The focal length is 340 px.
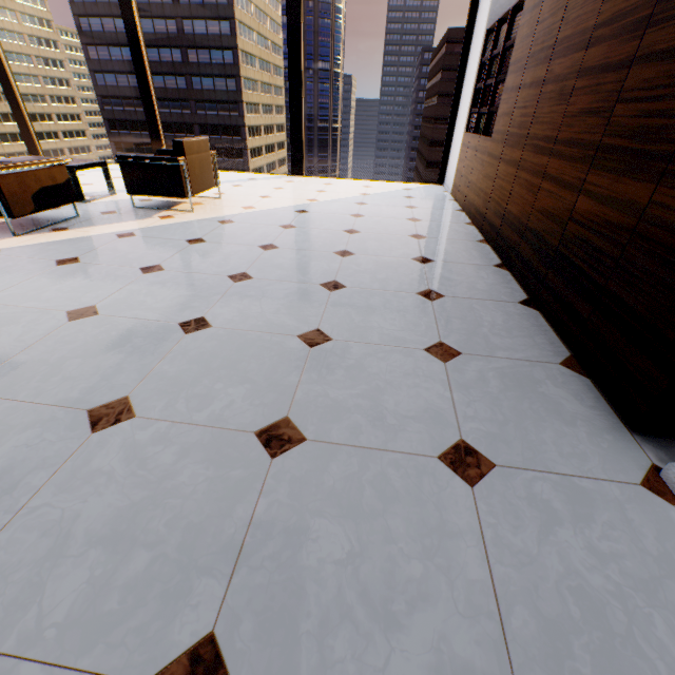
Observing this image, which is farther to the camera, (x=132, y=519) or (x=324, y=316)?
(x=324, y=316)

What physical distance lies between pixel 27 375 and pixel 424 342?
81.4 inches

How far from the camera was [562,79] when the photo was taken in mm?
2398

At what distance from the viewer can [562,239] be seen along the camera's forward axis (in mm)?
2178

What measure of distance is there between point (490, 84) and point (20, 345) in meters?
5.71

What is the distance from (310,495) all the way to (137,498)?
0.59 m

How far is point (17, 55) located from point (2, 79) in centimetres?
10020

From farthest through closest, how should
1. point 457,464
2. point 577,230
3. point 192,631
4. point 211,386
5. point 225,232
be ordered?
point 225,232
point 577,230
point 211,386
point 457,464
point 192,631

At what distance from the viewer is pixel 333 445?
1366 millimetres

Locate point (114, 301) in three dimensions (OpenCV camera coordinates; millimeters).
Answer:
(-1518, -248, 2297)

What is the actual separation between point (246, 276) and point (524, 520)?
92.9 inches

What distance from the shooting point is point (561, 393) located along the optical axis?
1.68 metres

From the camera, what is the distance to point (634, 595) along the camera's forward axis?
3.18 ft

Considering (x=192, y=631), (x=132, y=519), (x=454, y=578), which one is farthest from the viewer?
(x=132, y=519)

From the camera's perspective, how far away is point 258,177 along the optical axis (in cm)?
675

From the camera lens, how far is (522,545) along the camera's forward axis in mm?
1071

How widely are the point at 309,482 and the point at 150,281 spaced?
2126 mm

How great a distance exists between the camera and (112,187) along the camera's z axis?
16.2ft

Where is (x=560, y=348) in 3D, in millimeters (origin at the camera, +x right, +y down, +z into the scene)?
(1336, 66, 2021)

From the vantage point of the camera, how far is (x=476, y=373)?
1789 mm

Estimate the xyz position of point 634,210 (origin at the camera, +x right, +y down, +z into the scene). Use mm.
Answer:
(1395, -597, 1586)

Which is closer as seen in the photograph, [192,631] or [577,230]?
[192,631]

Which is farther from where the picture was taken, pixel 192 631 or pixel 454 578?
pixel 454 578
